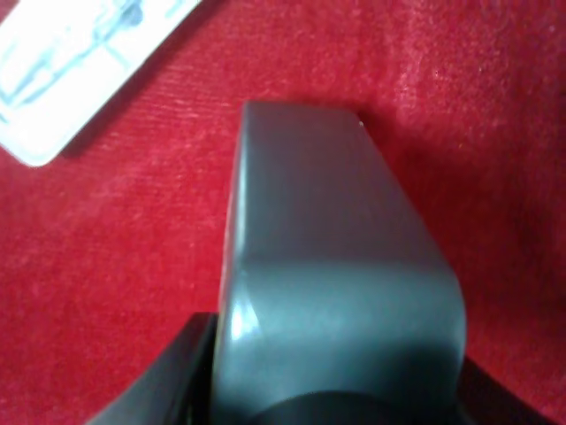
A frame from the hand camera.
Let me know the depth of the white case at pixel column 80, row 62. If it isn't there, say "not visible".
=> 17 cm.
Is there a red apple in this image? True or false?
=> False.
